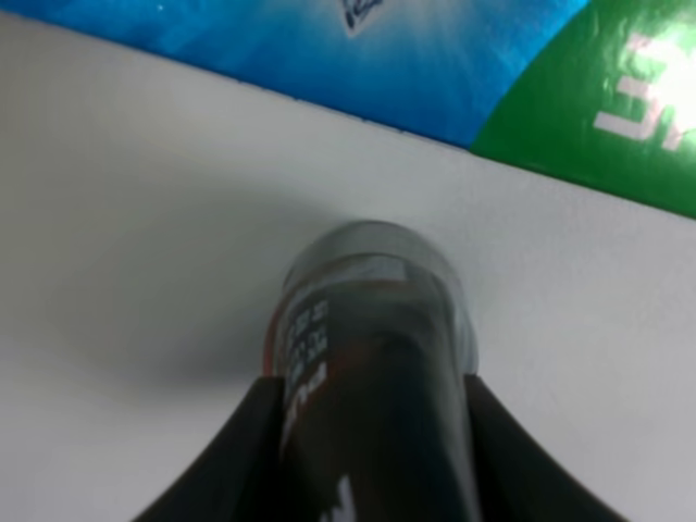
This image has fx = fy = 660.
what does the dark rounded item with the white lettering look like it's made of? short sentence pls It seems to be made of plastic.
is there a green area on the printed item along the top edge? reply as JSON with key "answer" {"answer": "yes"}
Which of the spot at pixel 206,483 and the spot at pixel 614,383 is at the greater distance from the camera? the spot at pixel 614,383
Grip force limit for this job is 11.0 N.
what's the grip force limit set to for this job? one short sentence The grip force limit is 11.0 N.
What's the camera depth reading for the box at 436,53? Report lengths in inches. around 4.3 inches
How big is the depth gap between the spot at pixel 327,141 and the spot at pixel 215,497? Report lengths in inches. around 3.3 inches
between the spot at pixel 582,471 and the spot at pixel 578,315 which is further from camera the spot at pixel 578,315
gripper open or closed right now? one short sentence The gripper is closed around an object.
